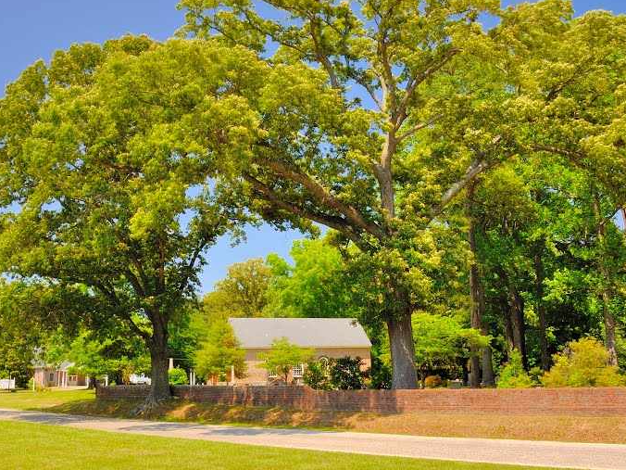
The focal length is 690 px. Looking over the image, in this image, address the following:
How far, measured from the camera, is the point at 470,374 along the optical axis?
144 ft

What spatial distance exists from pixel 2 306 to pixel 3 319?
1.39 m

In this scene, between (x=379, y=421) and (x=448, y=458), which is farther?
(x=379, y=421)

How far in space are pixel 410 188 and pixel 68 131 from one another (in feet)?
47.6

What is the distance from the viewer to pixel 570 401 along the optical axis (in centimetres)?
2171

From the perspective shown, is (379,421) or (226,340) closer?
(379,421)

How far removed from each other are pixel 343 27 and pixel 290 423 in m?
16.9

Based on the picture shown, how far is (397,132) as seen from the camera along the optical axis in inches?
1250

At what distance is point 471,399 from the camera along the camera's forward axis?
78.3ft

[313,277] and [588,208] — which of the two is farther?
[313,277]

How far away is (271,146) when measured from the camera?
25910 millimetres

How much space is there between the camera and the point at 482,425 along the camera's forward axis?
21946 mm

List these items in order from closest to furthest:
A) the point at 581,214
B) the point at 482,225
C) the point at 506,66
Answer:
the point at 506,66 < the point at 581,214 < the point at 482,225

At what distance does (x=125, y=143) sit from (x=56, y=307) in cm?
920

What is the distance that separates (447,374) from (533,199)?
21.5 meters

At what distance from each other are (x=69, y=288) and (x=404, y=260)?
54.3 feet

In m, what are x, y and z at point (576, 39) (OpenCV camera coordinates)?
(10.66, -7.92, 27.93)

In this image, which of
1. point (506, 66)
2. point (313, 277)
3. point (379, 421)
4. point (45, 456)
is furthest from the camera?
point (313, 277)

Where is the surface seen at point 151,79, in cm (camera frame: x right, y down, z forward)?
(-605, -583, 2542)

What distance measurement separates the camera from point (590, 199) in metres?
36.2

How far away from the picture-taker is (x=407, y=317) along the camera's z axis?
2808 cm

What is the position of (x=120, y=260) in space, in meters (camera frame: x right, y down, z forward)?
(-8.88, 1.19, 31.65)

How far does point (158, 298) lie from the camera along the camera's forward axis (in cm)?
3173
